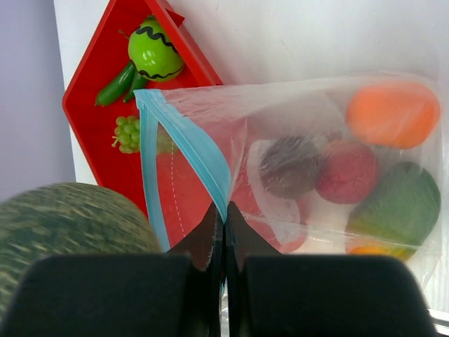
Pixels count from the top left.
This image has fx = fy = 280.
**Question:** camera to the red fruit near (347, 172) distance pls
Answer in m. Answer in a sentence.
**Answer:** The distance from the camera to the red fruit near (347, 172) is 0.311 m.

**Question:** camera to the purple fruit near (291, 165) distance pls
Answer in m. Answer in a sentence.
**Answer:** The distance from the camera to the purple fruit near (291, 165) is 0.330 m.

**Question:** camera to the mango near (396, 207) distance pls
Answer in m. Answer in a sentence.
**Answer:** The distance from the camera to the mango near (396, 207) is 0.301 m.

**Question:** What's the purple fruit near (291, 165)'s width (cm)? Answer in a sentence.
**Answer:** Measured across, the purple fruit near (291, 165) comes to 7.6 cm.

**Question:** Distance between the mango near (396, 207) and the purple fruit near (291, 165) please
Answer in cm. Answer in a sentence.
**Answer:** Taking depth into account, the mango near (396, 207) and the purple fruit near (291, 165) are 12.3 cm apart.

